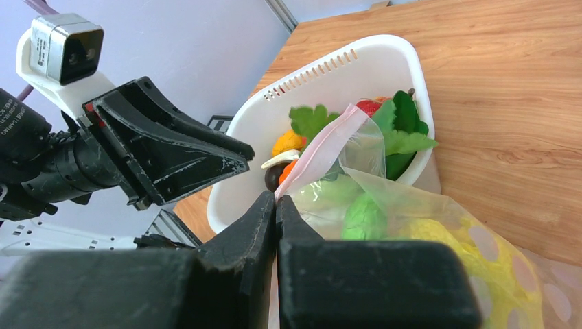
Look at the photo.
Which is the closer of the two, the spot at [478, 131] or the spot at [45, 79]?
the spot at [45, 79]
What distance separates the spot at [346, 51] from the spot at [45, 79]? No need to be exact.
around 388 mm
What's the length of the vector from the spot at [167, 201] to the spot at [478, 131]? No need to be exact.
around 419 mm
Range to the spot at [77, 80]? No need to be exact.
around 226 mm
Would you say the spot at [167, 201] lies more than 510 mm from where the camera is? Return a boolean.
false
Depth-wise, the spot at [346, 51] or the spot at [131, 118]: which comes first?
the spot at [131, 118]
